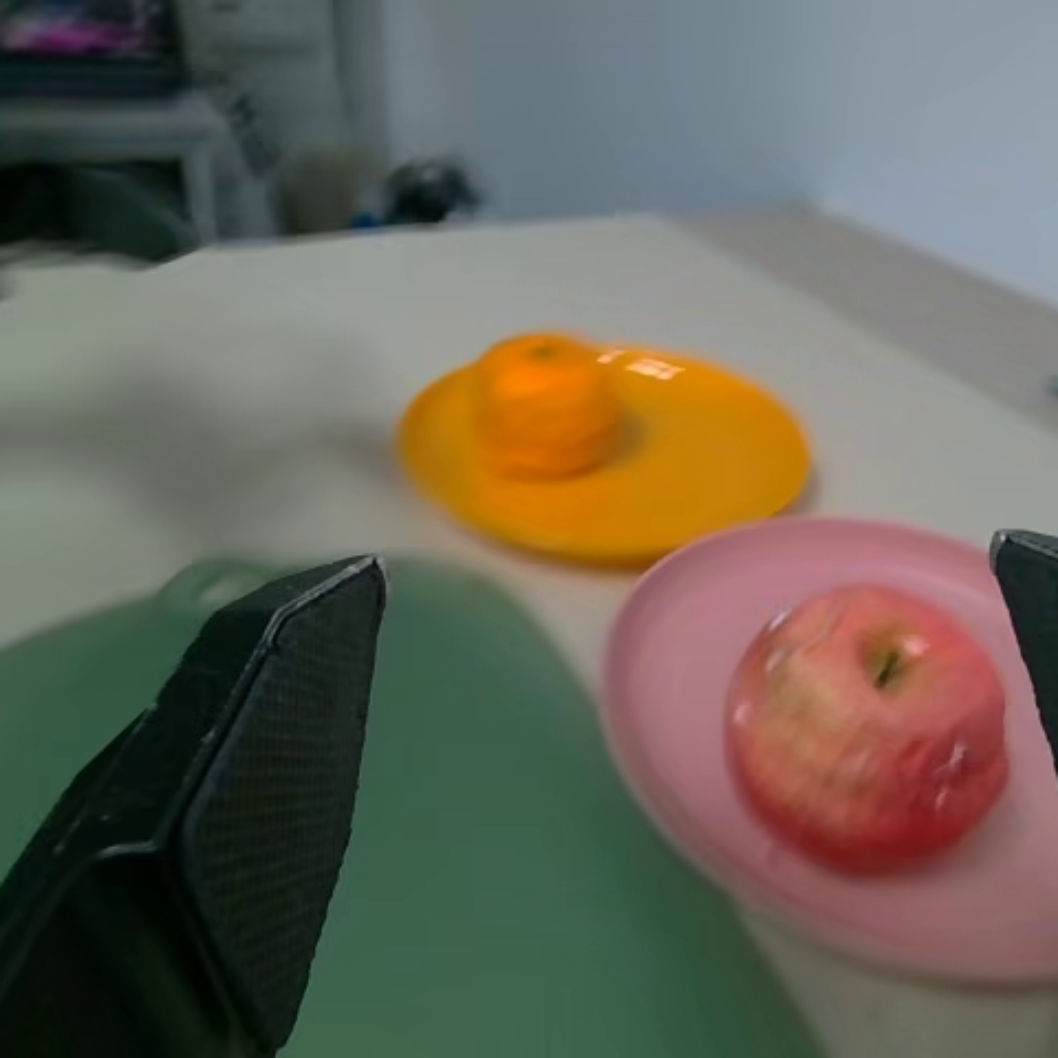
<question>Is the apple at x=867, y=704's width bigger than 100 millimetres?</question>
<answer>nope</answer>
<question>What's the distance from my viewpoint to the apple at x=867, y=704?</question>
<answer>23.7 centimetres</answer>
